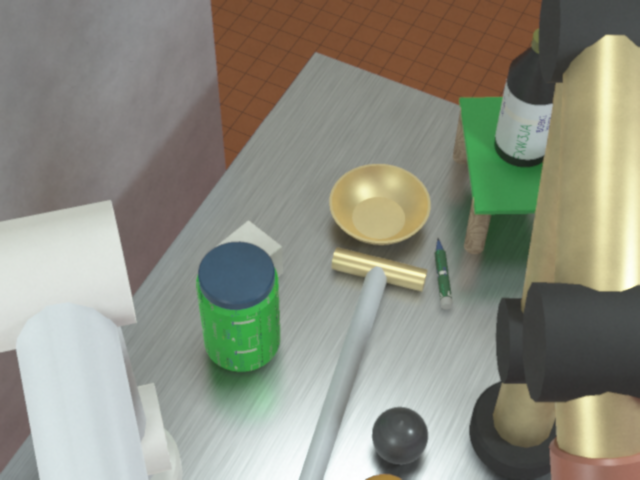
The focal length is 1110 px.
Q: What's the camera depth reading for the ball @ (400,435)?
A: roughly 1.13 metres
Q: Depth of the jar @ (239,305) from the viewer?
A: roughly 1.13 metres
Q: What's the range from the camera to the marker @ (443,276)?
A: roughly 1.30 metres
